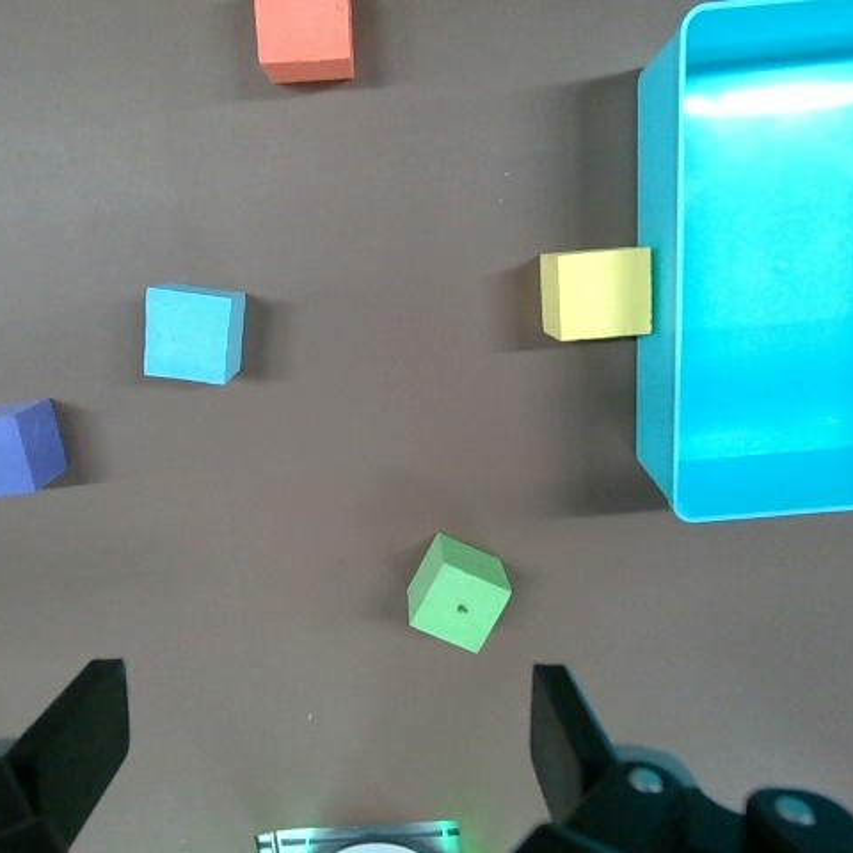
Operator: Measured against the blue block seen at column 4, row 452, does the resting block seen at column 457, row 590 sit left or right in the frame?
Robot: right
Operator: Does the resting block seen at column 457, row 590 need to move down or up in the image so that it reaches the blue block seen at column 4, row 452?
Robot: up
